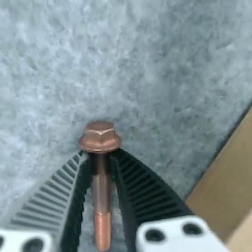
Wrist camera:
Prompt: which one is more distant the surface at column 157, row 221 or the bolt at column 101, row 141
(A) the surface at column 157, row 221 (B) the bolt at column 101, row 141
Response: (B) the bolt at column 101, row 141

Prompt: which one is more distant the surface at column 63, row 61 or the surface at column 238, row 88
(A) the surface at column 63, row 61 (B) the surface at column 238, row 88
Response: (B) the surface at column 238, row 88

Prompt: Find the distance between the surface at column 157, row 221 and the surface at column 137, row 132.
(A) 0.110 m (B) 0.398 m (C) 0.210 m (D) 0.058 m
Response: (D) 0.058 m

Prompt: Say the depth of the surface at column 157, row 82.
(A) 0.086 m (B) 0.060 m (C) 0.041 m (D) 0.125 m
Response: (D) 0.125 m

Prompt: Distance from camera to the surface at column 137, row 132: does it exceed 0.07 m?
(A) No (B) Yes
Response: (B) Yes

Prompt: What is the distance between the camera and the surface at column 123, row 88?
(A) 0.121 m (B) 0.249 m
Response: (A) 0.121 m

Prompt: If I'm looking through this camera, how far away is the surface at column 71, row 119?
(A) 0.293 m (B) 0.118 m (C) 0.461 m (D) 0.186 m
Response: (B) 0.118 m

